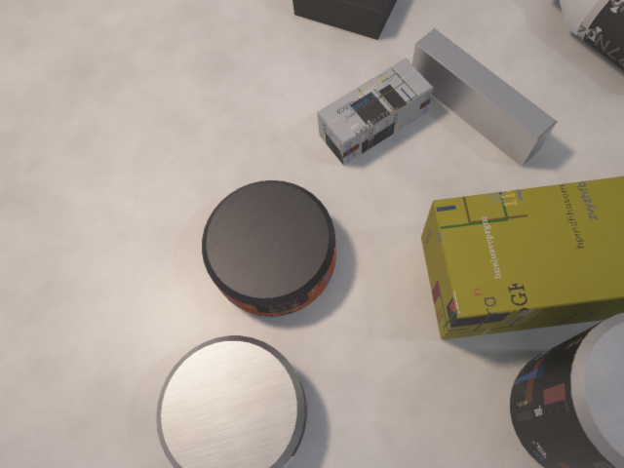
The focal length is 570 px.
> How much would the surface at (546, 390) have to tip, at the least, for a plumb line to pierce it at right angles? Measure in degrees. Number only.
90
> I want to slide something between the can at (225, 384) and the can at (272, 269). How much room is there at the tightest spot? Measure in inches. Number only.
0.7
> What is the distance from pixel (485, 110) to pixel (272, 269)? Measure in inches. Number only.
7.2
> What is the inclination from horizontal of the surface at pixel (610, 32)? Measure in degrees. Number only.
71
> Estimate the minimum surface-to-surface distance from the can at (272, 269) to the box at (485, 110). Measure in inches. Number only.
5.0
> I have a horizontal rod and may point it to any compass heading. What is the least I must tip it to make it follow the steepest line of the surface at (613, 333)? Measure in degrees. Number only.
2
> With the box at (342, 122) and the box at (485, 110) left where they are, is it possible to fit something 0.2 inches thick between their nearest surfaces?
yes
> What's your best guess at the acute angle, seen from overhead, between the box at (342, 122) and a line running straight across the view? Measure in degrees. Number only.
34
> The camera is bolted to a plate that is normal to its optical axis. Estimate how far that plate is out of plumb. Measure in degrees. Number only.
68
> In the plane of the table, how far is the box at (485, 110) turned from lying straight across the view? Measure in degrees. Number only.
48
